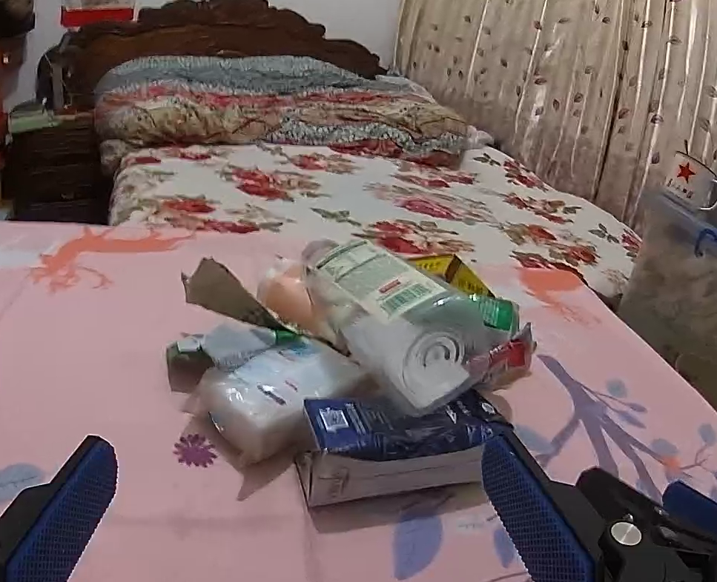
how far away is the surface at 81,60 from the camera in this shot Approximately 171.2 centimetres
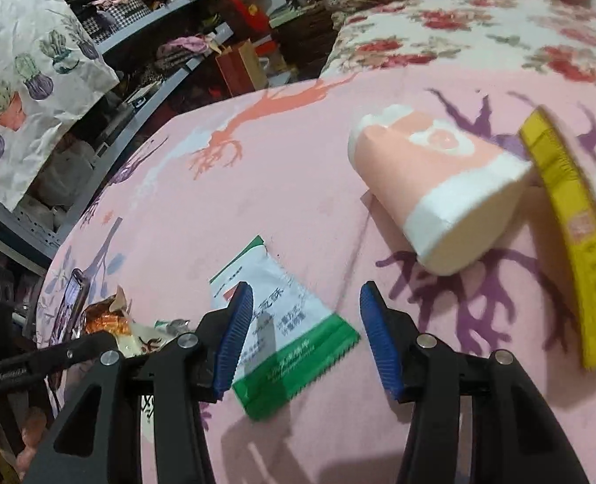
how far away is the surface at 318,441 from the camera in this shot Approximately 10.1 centimetres
